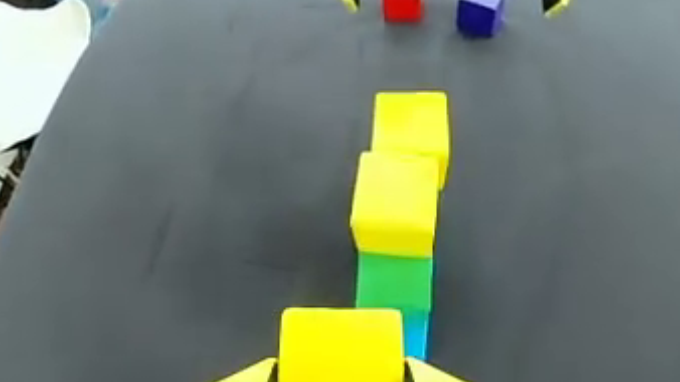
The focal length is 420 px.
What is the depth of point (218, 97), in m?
0.31
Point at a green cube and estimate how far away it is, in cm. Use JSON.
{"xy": [389, 280], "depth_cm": 17.0}
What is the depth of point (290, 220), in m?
0.26
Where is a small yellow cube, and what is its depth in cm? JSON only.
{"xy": [393, 206], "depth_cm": 15.4}
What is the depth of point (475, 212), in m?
0.24
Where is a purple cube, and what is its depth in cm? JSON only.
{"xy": [483, 3], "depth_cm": 28.1}
